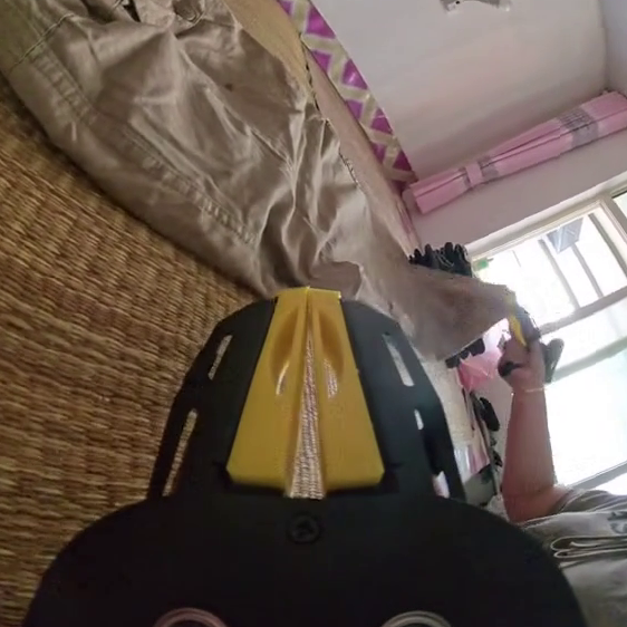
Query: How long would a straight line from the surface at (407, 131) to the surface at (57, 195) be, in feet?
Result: 9.9 feet or so.
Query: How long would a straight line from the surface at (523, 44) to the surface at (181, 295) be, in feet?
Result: 10.7 feet or so.
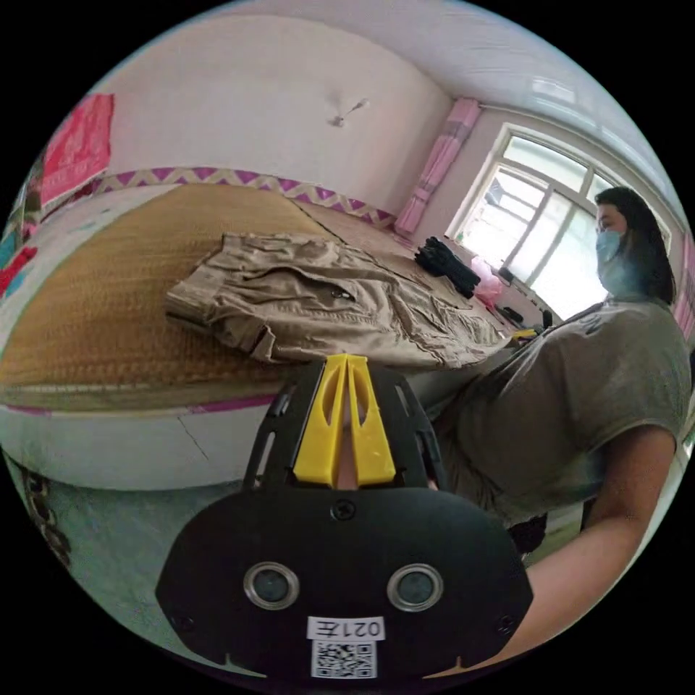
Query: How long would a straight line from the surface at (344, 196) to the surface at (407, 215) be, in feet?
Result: 3.2 feet or so.
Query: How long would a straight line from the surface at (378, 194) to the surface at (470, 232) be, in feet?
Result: 4.8 feet or so.
